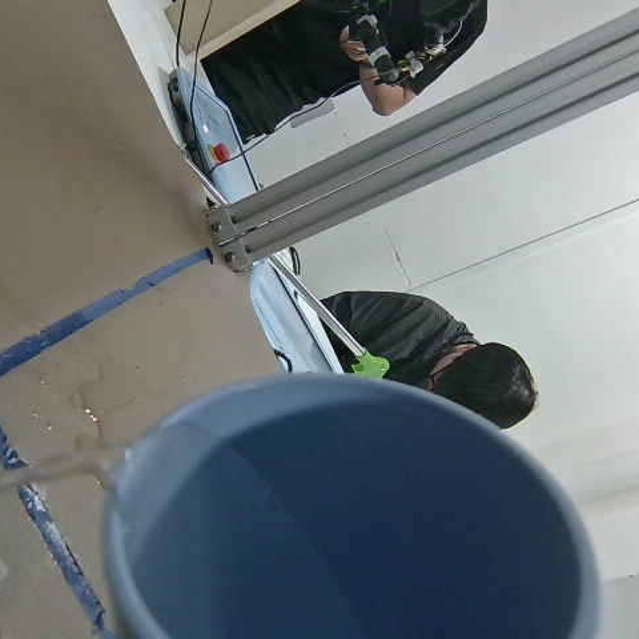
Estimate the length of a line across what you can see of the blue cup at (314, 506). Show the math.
Physical span ≈ 12.0 cm
Edge pixels: (108, 506), (571, 506)
Apparent span = 571 − 108 = 463 px
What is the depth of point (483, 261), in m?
2.394
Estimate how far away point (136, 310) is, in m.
0.426
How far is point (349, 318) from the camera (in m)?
1.577
